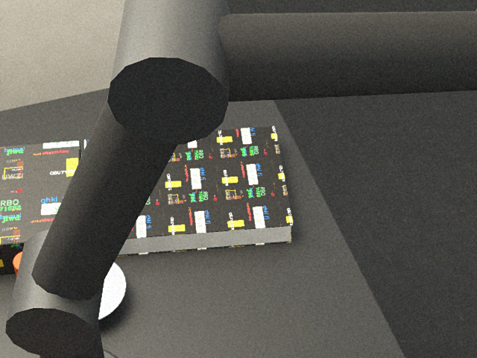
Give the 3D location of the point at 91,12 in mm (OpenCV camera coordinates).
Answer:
(-203, -230, 1338)

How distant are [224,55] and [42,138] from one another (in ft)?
2.04

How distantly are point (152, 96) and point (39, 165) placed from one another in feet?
1.70

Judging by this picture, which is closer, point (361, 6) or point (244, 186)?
point (244, 186)

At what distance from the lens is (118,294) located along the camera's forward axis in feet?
3.24

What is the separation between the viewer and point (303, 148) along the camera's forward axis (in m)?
2.19

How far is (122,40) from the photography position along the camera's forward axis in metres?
0.58

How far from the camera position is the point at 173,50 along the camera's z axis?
0.55 meters

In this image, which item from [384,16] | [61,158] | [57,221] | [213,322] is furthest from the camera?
[61,158]

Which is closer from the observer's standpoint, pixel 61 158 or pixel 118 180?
pixel 118 180

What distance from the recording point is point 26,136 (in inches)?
45.66

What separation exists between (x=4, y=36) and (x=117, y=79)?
813 mm

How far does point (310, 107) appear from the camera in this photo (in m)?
2.28

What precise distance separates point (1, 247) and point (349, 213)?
117.3 centimetres

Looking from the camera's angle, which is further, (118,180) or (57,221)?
(57,221)

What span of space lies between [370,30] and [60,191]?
1.660ft

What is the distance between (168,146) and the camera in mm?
625

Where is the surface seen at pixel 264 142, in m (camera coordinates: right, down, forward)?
(0.029, -0.041, 1.113)

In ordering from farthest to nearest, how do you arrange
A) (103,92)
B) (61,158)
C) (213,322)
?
1. (103,92)
2. (61,158)
3. (213,322)

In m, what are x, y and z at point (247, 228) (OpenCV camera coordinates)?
(0.009, 0.052, 1.028)

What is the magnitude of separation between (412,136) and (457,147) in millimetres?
103

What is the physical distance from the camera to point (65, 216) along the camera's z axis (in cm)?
68.9

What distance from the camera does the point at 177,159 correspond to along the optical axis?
43.11 inches
